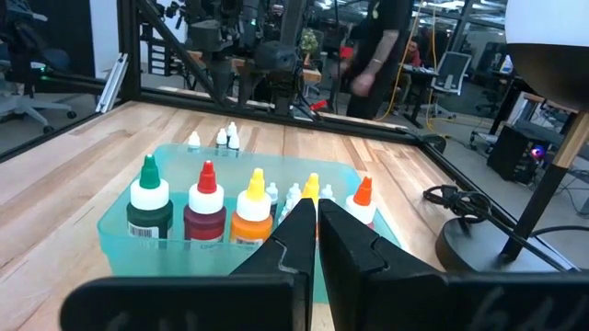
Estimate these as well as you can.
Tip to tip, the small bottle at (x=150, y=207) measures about 2.4 in.
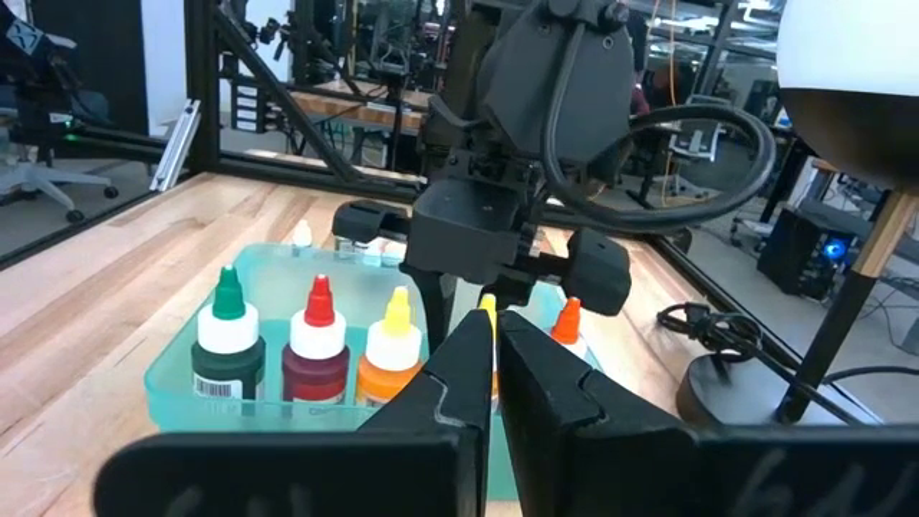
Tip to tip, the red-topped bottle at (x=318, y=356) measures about 2.4 in.
